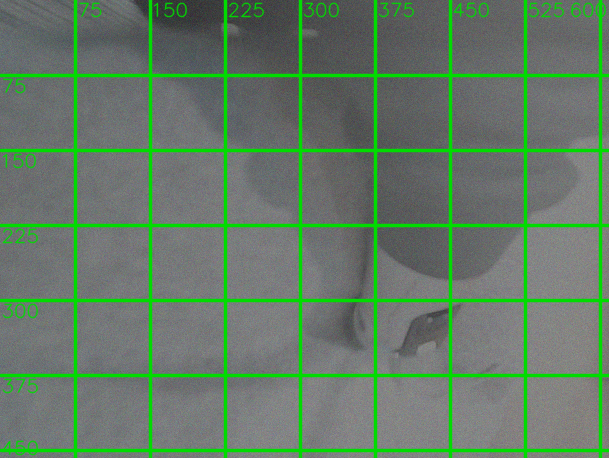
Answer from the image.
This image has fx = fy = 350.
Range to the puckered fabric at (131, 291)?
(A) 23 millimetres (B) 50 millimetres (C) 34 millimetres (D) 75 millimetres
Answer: D
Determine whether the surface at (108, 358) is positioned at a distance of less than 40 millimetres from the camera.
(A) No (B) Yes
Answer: A
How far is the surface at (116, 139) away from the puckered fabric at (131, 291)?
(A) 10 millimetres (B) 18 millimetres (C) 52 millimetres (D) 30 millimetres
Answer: D
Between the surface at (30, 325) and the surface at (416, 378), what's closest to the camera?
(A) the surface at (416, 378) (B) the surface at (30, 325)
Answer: B
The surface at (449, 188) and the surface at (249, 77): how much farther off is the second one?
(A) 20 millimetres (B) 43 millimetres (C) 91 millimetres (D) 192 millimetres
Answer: A
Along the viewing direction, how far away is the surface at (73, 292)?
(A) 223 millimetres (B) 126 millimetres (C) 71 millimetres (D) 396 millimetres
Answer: C
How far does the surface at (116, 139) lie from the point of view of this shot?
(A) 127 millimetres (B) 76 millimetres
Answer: B
